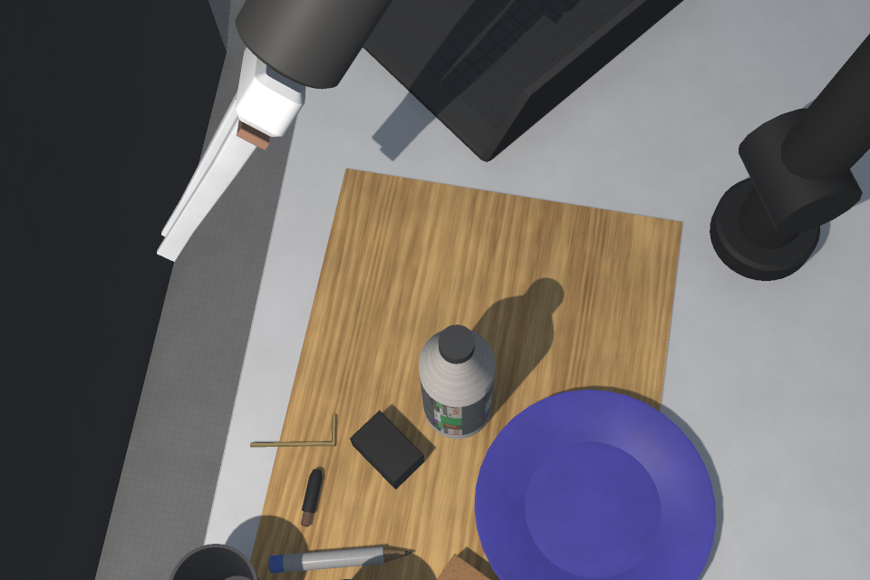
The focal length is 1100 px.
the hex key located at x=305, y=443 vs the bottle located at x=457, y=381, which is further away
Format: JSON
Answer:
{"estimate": "hex key"}
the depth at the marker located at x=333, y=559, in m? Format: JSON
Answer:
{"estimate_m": 1.019}
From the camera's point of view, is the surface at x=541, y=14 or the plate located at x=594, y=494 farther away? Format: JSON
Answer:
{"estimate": "surface at x=541, y=14"}
